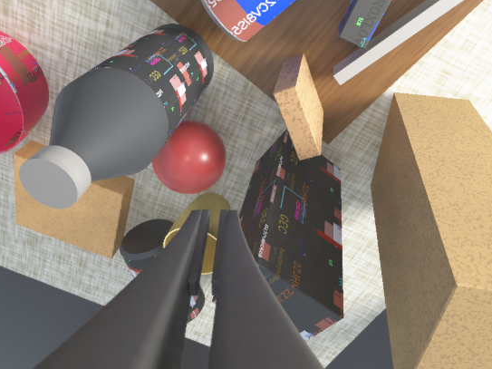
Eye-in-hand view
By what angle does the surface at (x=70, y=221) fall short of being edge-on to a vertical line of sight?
90°
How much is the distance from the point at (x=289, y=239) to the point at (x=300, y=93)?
10 cm
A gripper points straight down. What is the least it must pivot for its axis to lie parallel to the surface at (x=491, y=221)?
0°
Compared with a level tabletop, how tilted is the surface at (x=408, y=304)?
90°
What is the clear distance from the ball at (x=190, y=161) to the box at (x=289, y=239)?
3 cm
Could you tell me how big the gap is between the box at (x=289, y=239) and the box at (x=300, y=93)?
2 cm
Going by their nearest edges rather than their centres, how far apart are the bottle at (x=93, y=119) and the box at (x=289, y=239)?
8 cm
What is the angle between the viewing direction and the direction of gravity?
37°
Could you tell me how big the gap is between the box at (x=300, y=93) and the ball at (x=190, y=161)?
8 cm
